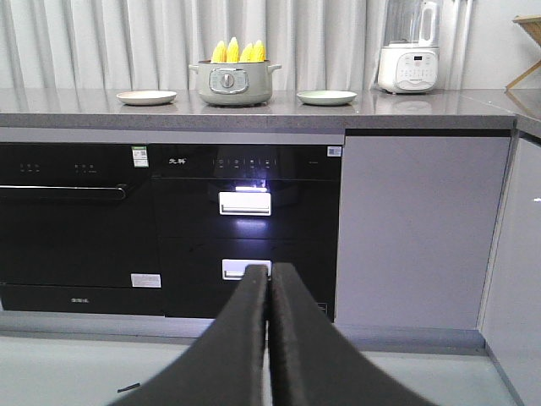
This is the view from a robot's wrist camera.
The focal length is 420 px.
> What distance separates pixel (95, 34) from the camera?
5.9 feet
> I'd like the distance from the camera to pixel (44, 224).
4.5 feet
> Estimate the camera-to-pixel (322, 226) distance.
4.4 feet
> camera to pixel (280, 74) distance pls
5.9 feet
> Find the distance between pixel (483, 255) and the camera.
4.3 feet
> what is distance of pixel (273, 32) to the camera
5.7 feet
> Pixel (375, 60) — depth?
5.7 feet
